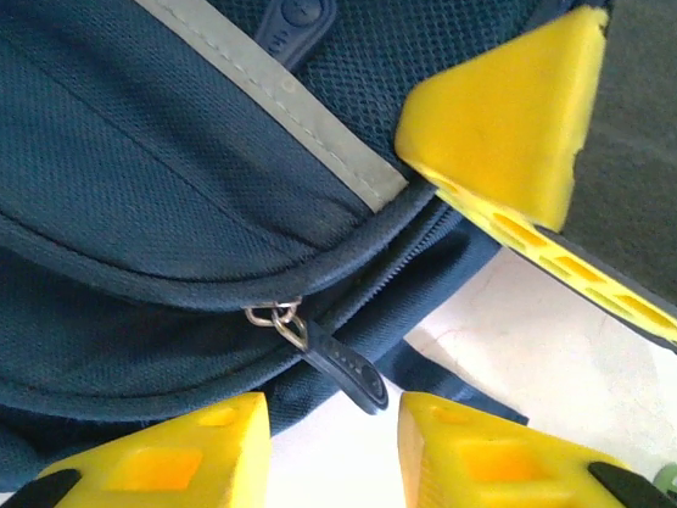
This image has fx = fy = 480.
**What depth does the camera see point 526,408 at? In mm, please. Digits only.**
308

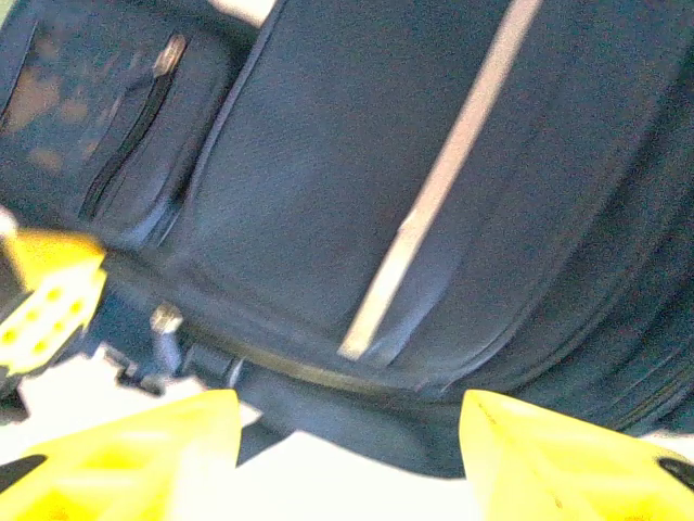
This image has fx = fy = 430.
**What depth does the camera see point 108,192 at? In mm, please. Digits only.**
217

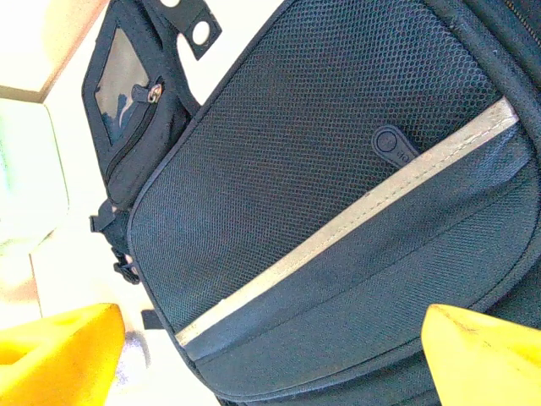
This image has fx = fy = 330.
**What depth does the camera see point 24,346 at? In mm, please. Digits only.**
72

